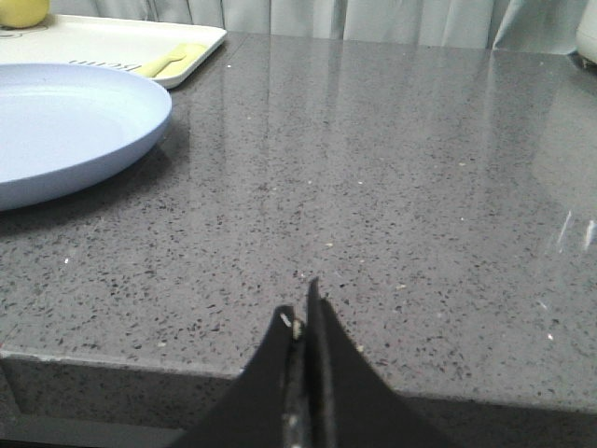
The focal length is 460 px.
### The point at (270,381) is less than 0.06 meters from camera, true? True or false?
False

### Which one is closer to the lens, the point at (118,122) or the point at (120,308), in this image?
Of the point at (118,122) and the point at (120,308), nearest the camera position is the point at (120,308).

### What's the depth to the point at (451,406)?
The estimated depth of the point at (451,406) from the camera is 0.173 meters.

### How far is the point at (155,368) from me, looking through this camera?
The depth at the point at (155,368) is 0.176 meters.

